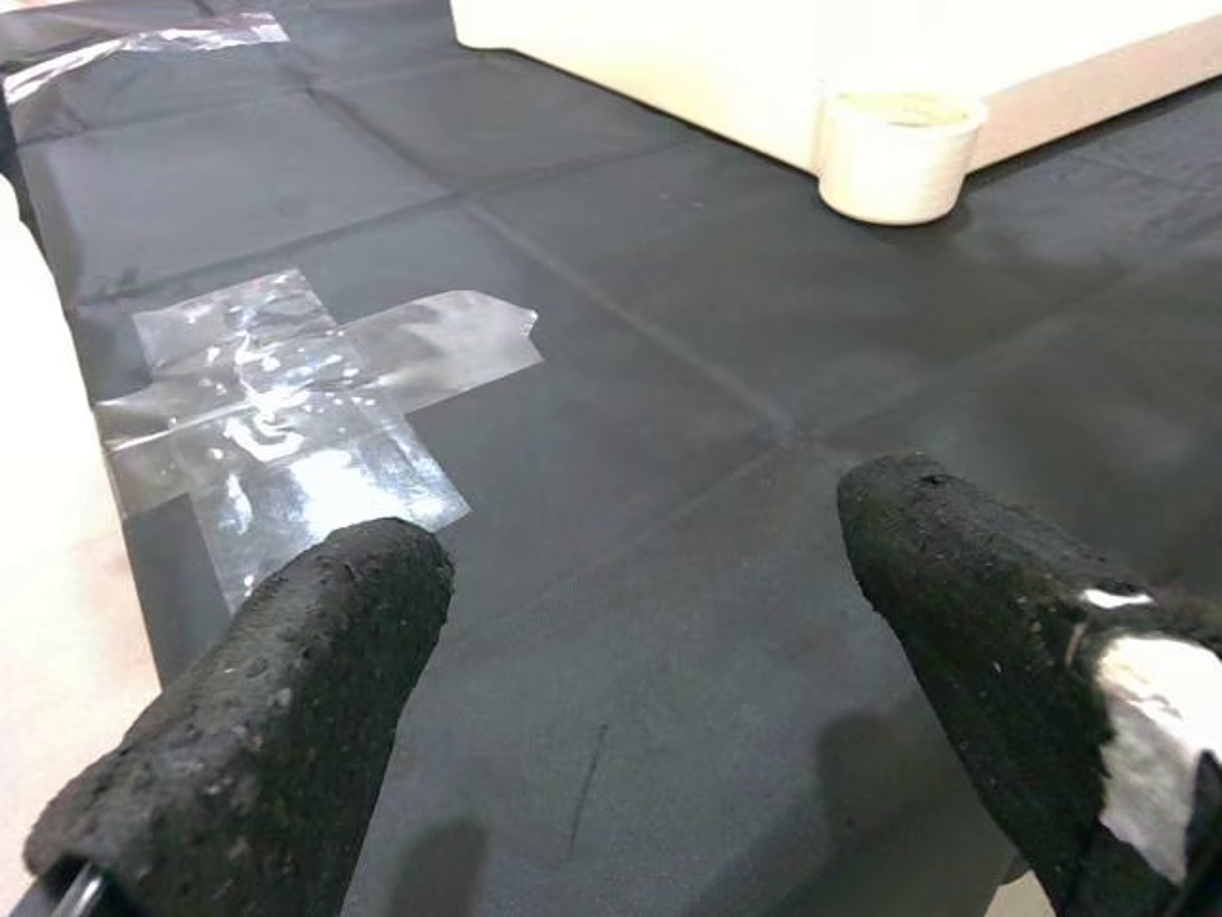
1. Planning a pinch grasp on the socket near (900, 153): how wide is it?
Looks like 0.06 meters.
